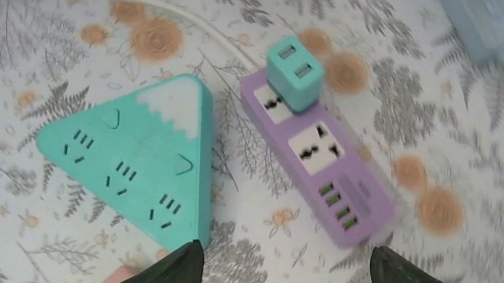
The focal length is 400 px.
Q: Should a planner that only sees the left half of the picture be able to grasp the mountain-shaped teal block at 138,148?
A: yes
Q: If the box drawn around the mountain-shaped teal block at 138,148 is expanded until it covers the teal USB plug too, which vertical edge of the box stays where it was, the left or right one?
A: left
Q: Which is safer from a crop that removes the bottom part of the photo, the mountain-shaped teal block at 138,148 or the teal USB plug?
A: the teal USB plug
